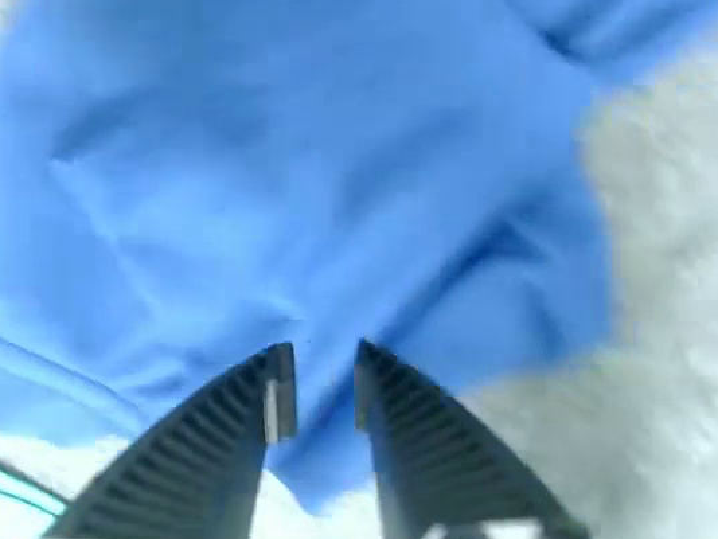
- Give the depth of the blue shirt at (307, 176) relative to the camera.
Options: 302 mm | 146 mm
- 146 mm
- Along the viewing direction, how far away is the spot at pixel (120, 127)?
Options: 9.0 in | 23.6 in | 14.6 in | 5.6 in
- 5.6 in
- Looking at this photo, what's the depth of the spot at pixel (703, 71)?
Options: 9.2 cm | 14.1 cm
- 14.1 cm
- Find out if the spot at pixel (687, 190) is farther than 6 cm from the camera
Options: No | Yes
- Yes
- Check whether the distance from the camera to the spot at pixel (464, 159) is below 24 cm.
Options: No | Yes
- Yes
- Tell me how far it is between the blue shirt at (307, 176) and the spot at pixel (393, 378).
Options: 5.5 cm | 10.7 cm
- 5.5 cm
